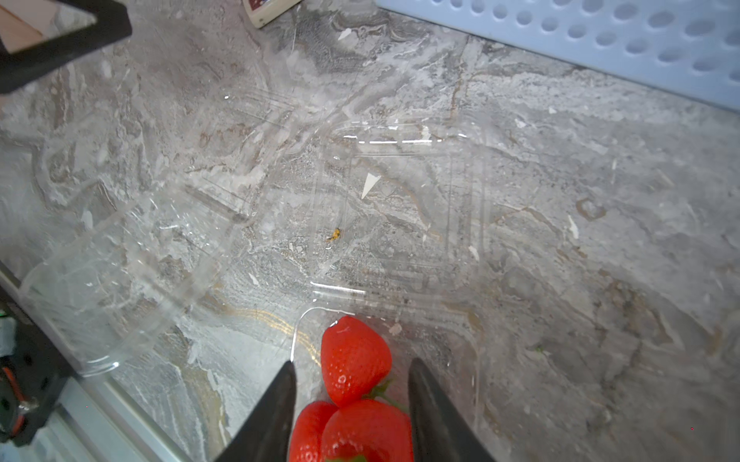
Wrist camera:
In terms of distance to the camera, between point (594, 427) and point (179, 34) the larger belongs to point (179, 34).
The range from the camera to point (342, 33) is 22.8 centimeters.
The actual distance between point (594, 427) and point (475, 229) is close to 11.0 centimeters.
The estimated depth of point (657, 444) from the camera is 12.4 centimeters.
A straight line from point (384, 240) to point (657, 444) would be 16.2 centimeters long.
